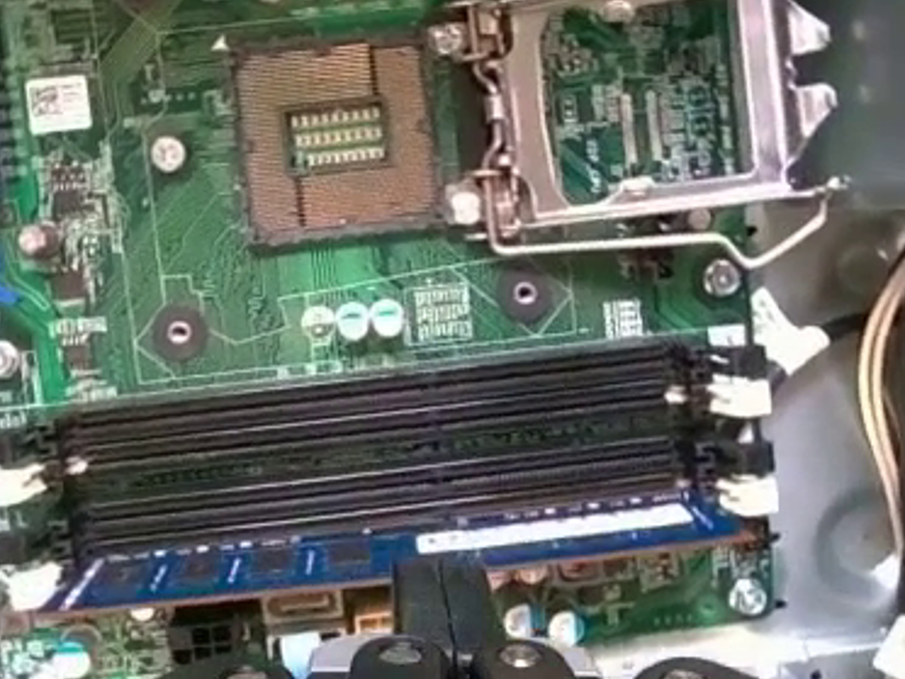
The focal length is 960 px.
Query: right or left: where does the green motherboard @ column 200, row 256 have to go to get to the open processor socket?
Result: right
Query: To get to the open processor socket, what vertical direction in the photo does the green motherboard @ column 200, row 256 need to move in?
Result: up
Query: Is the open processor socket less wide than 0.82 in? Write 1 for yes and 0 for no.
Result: 0
